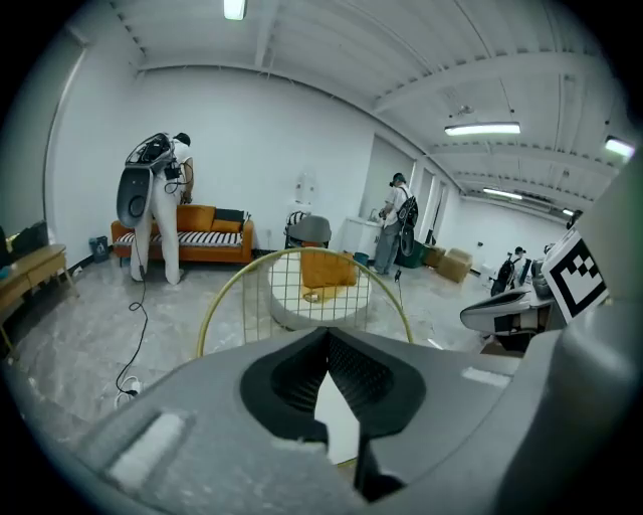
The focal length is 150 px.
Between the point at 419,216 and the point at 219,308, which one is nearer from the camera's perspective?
the point at 219,308

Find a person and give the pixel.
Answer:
(166, 217)

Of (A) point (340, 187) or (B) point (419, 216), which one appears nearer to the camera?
(A) point (340, 187)

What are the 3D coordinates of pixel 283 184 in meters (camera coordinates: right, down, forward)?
(-0.577, -1.027, 2.064)

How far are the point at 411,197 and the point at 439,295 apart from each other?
5.349ft

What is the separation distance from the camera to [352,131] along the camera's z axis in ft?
6.984

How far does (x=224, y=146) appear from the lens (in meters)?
1.551

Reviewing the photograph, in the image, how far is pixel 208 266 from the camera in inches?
62.24

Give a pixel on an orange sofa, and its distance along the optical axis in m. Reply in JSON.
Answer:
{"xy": [185, 232], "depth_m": 1.410}

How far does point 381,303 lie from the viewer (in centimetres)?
162.1

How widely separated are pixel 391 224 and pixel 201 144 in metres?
2.953

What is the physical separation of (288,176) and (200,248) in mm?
1516

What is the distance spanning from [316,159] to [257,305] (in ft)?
7.064

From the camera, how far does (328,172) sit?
7.368 feet

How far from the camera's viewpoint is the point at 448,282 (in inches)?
110.37

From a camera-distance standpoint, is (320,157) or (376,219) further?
(376,219)

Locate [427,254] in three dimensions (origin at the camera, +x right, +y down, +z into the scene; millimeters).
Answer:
(2666, 5, 3448)

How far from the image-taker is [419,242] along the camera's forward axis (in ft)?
9.780

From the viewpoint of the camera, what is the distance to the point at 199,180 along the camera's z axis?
156.9cm
